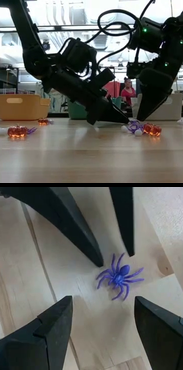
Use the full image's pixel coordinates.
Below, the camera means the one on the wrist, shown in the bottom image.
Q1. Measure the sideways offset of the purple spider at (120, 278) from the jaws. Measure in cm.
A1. 1.1 cm to the right

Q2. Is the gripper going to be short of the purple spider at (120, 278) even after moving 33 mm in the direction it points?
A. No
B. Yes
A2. A

